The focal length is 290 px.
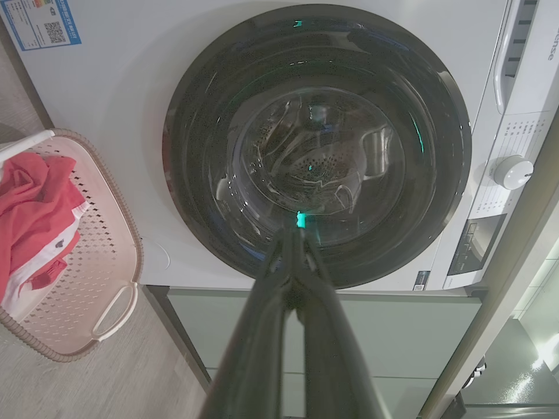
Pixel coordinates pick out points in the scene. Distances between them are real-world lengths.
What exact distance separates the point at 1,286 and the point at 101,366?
41.2 centimetres

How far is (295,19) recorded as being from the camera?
0.340 meters

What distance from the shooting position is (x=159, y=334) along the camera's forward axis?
92.2 cm

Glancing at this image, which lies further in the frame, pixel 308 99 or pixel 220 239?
pixel 220 239

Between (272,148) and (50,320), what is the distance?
0.444m

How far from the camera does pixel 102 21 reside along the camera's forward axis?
1.347ft

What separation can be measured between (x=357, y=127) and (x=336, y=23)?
0.160m

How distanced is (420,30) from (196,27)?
29.9 cm

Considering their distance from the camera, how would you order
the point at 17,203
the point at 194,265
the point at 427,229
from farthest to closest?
the point at 194,265, the point at 427,229, the point at 17,203

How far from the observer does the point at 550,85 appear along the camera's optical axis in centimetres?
37.2

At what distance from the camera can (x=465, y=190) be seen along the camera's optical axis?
1.562 ft

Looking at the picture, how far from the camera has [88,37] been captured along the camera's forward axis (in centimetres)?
42.6

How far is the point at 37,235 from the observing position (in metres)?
0.419

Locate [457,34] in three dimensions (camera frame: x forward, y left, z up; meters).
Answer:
(0.345, -0.230, 0.228)

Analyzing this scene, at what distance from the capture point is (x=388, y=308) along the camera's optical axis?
2.219ft

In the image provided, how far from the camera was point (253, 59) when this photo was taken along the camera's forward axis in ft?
1.254

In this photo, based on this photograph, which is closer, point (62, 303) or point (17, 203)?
point (17, 203)

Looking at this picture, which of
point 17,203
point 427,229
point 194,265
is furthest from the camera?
point 194,265

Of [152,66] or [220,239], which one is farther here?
[220,239]

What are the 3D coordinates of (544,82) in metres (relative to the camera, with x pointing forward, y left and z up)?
(0.370, -0.381, 0.183)

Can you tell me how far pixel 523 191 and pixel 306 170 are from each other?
0.405 metres

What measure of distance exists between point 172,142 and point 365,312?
1.871 ft

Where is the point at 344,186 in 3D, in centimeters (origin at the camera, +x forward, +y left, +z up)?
(52.3, -11.9, 4.2)
